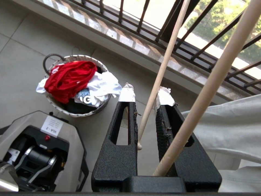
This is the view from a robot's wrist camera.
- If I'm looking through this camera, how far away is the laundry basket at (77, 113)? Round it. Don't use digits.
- thirty-nine inches
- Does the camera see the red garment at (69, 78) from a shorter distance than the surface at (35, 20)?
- yes
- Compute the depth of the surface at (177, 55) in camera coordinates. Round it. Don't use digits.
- forty-five inches
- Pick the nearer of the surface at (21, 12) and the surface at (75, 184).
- the surface at (75, 184)
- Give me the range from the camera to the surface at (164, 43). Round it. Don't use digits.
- forty-four inches
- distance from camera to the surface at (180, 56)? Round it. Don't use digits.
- forty-four inches
